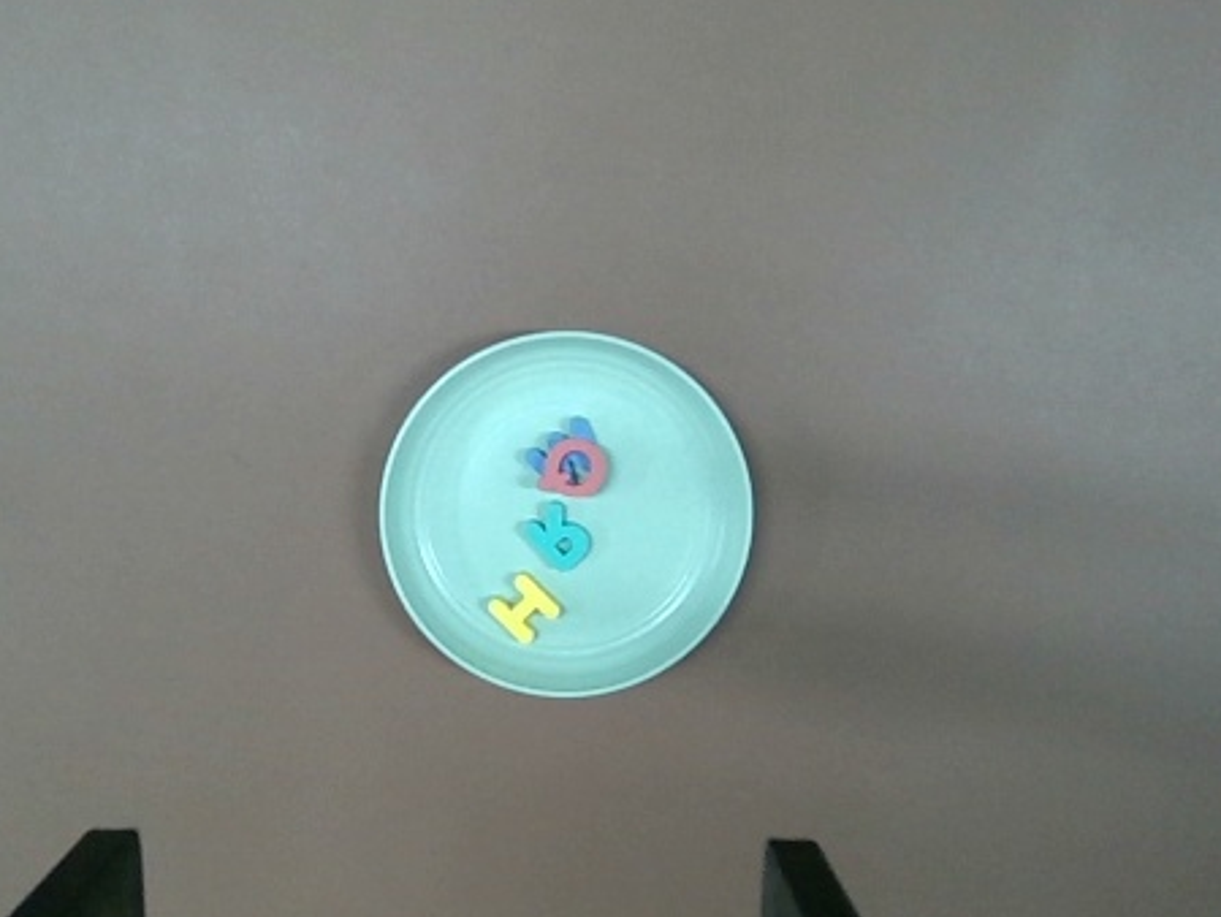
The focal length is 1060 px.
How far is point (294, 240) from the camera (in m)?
0.56
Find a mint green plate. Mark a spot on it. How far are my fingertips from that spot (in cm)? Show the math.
Where the fingertips would meet: at (455, 892), depth ≈ 16.4 cm
Mint green plate: at (655, 584), depth ≈ 59.0 cm
Forward = object depth - fingertip depth = 59.0 - 16.4 = 42.6 cm
Right of the fingertips ≈ 8.5 cm
Down from the fingertips ≈ -1.2 cm
Straight-line distance = √(forward² + right² + down²) = √(42.6² + 8.5² + (-1.2)²) = 43.5 cm
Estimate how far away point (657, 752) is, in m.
0.61
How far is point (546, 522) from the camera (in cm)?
58.2
